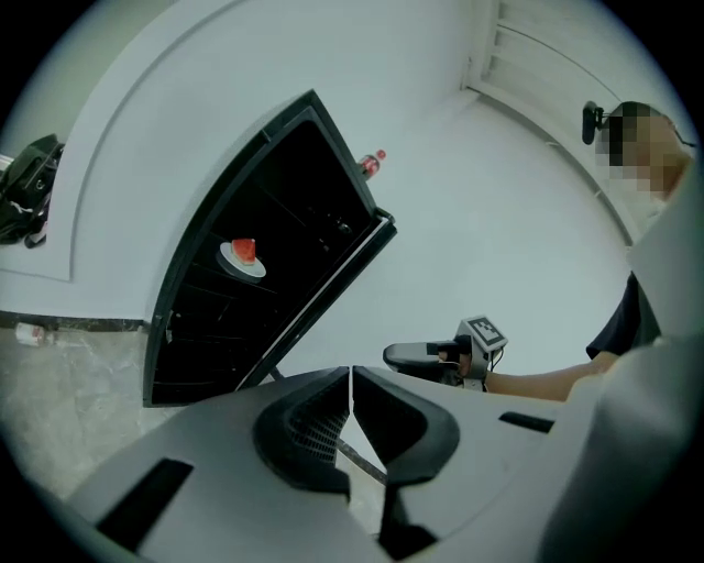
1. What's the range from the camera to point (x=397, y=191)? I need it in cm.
around 81.3 cm
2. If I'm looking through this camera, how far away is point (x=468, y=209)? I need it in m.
around 0.736 m
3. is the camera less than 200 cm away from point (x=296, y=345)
yes
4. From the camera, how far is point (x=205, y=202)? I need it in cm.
around 19.7 cm
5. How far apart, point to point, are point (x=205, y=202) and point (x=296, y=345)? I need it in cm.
around 91.7 cm
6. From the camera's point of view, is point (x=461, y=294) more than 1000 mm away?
no
